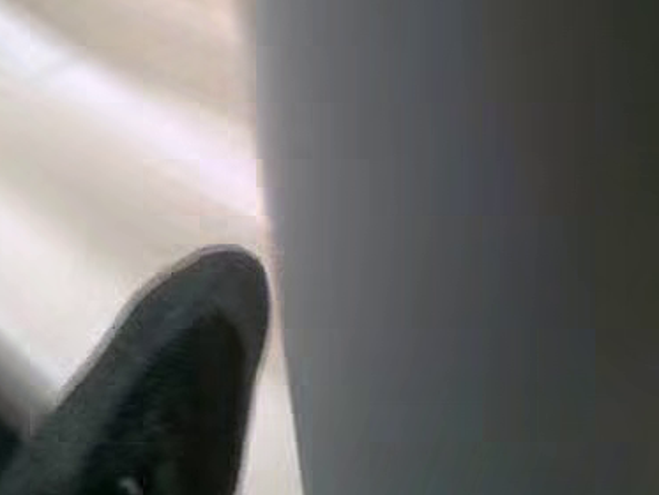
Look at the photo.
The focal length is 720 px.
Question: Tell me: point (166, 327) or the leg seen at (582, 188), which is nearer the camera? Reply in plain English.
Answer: The leg seen at (582, 188) is the nearer one.

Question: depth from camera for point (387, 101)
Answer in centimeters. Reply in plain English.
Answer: Looks like 5.5 cm.

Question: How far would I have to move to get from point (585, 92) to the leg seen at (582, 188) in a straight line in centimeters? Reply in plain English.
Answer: Just about 0.8 cm.

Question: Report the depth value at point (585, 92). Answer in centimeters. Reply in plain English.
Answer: About 4.8 cm.

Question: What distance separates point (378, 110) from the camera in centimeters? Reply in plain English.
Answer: I'd say 5.6 cm.

